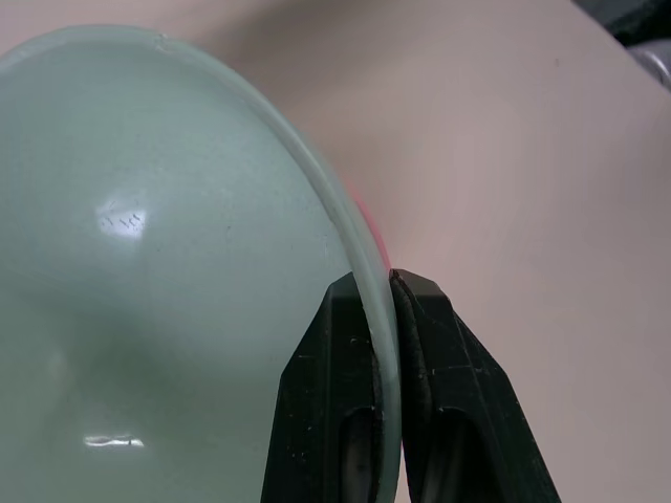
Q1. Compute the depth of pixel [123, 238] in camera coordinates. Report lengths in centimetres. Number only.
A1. 12.5

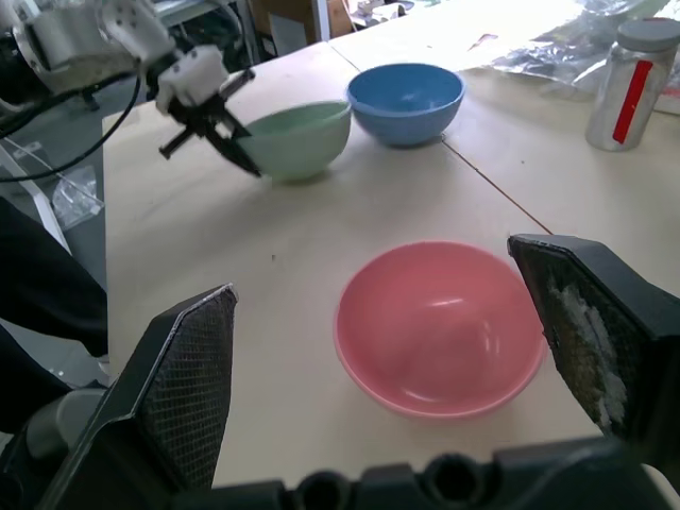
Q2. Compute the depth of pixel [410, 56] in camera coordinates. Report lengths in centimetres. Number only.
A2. 63.4

